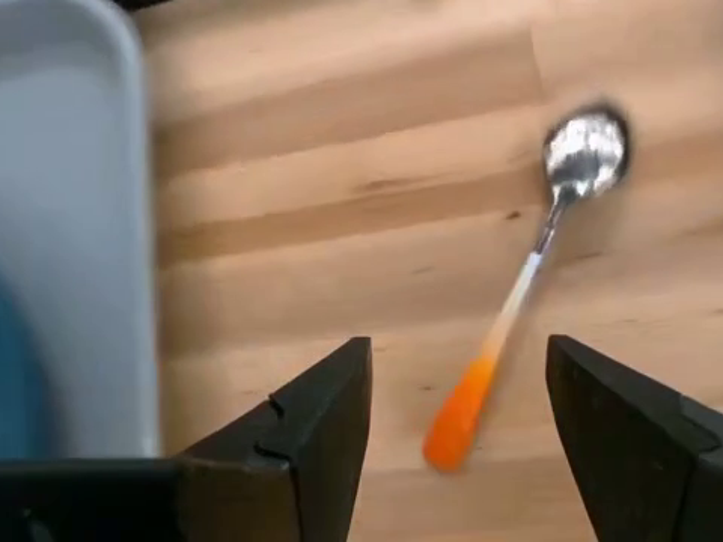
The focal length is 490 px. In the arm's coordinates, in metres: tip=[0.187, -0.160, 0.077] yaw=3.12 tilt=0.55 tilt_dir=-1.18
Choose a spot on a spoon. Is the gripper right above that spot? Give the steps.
Spoon: at (490, 351)
Spot straight below the gripper: (500, 346)
Error right in the picture ≈ -0.004 m
Error up in the picture ≈ -0.002 m
Picture right, in the arm's axes = (cos(yaw), sin(yaw)) = (cos(3.12), sin(3.12)) = (-1.000, 0.022)
Picture up, in the arm's axes = (-sin(yaw), cos(yaw)) = (-0.022, -1.000)
Move = error right × picture right + error up × picture up = -0.004 × (-1.000, 0.022) + (-0.002) × (-0.022, -1.000) = (0.004, 0.002) m
New position = tip + move = (0.187, -0.160) + (0.004, 0.002) = (0.191, -0.158) m
Distance to move = √(0.004² + 0.002²) = 0.004 m
Lined up (within 0.02 m)? 0.004 < 0.02, so yes
